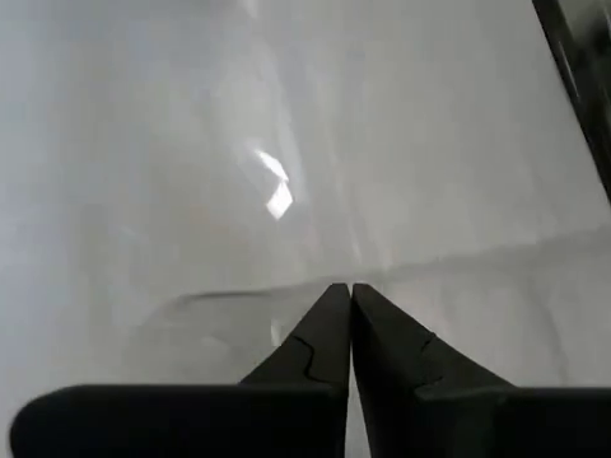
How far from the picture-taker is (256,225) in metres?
0.285

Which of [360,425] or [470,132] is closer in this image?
[360,425]

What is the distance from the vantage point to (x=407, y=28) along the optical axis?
319 millimetres

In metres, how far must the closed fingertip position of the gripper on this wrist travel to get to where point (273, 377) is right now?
0.052

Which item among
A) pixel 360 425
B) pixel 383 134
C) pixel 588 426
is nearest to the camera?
pixel 588 426

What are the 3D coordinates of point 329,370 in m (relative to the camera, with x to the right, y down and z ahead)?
(0.004, 0.021, 0.061)

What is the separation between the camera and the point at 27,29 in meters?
0.312

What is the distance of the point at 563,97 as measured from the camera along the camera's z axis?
309 millimetres

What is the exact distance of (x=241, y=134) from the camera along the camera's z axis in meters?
0.298

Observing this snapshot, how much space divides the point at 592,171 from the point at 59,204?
38.3 centimetres

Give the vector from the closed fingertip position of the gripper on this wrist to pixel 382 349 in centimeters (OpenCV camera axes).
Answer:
(0.1, 0.1, -3.7)

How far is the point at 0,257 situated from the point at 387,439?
0.301 m

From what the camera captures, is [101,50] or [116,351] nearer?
[116,351]

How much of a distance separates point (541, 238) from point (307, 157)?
0.578ft

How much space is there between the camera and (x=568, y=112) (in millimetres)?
307

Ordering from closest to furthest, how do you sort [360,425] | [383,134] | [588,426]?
[588,426] < [360,425] < [383,134]

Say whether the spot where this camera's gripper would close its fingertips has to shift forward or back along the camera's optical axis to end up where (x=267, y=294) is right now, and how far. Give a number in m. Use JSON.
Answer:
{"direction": "forward", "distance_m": 0.167}

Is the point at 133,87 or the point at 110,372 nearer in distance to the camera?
the point at 110,372

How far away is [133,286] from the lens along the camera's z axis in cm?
27.5

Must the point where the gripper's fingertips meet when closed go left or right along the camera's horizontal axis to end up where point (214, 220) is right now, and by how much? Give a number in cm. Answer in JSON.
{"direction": "left", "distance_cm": 7.5}

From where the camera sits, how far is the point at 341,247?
0.284 meters

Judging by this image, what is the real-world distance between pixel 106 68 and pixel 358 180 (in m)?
0.203

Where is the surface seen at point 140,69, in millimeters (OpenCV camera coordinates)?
(-122, -118, 307)

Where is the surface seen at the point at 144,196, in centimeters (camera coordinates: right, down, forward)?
(-11.1, -2.2, 28.8)

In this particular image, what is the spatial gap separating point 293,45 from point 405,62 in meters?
0.086

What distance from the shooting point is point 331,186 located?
11.50 inches

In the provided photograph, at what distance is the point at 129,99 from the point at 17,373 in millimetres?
198
